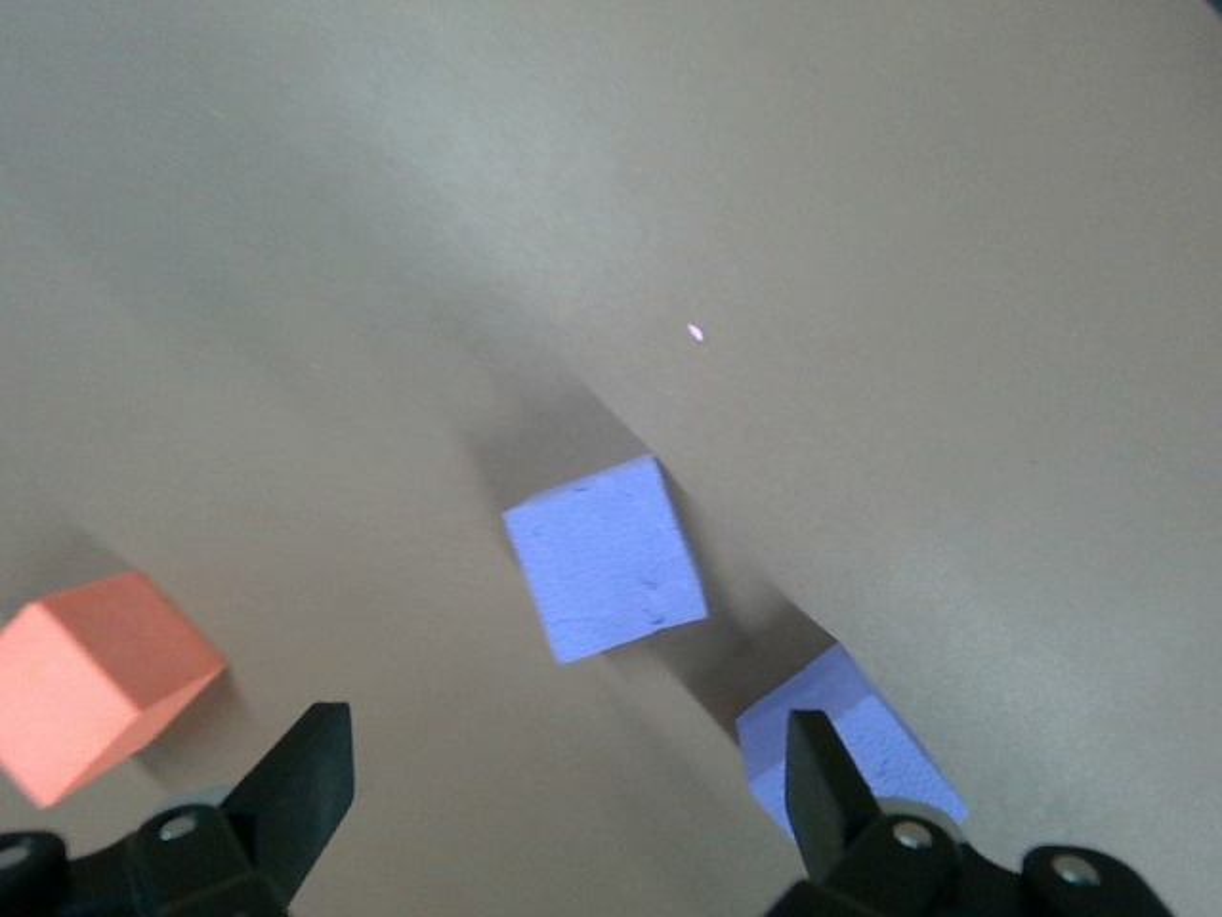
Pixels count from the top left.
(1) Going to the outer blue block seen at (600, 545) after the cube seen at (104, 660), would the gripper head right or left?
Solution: Right
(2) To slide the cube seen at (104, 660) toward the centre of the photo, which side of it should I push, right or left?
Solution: Left
